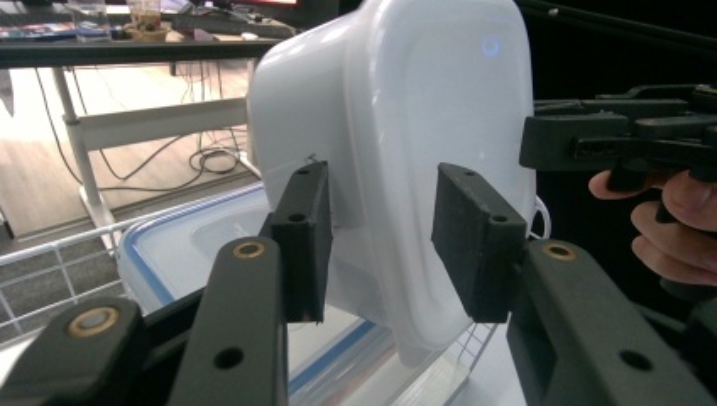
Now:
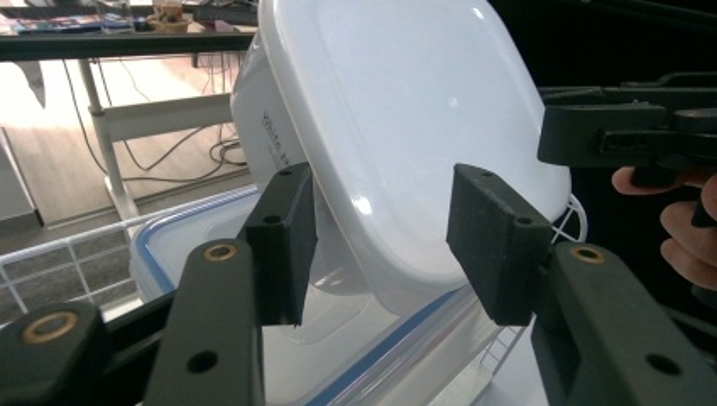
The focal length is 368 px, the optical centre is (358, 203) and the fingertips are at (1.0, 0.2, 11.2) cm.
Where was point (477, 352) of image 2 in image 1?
[449, 343]
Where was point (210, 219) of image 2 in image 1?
[194, 221]
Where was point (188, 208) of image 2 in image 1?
[173, 212]
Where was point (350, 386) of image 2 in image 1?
[323, 372]
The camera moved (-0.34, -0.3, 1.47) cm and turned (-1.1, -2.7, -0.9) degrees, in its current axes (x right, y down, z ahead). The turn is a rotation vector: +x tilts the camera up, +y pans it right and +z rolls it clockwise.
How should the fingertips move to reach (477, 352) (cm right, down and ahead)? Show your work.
Match in image 1: (449, 343)
Lens distortion: small
Without the rotation = (449, 343) rotated by (1.1, 2.7, 0.9) degrees = (465, 338)
Parallax in y = 338 - 352 = -14 px
Pixels from centre = 338 - 203 = 135 px
Depth = (focal length × move down - pixels from centre × move ahead) / parallax = (368 × (-0.3) - 135 × 1.47) / (-14) = (-110.4 - 198.45) / (-14) = -308.85 / (-14) = 22.1 cm
Right of the camera = (x - centre x) × depth / focal length = (477 - 358) × 22.1 / 368 = 7.1 cm
Down from the camera = (y - centre y) × depth / focal length = (352 - 203) × 22.1 / 368 = 8.9 cm
Offset = (right, down, depth) - fingertips = (7.1, 8.9, 22.1) - (1.0, 0.2, 11.2) = (6.1, 8.7, 10.9) cm
Would closing now pinch that exact spot? no
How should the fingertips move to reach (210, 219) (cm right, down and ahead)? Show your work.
Match in image 1: (194, 221)
Lens distortion: small
Without the rotation = (194, 221) rotated by (1.1, 2.7, 0.9) degrees = (214, 211)
Parallax in y = 211 - 219 = -8 px, too small to triangulate
Depth by eye ≈ 18.1 cm
Right of the camera = (x - centre x) × depth / focal length = (210 - 358) × 18.1 / 368 = -7.3 cm
Down from the camera = (y - centre y) × depth / focal length = (219 - 203) × 18.1 / 368 = 0.8 cm
Offset = (right, down, depth) - fingertips = (-7.3, 0.8, 18.1) - (1.0, 0.2, 11.2) = (-8.3, 0.6, 6.9) cm
Would closing now pinch that exact spot? no
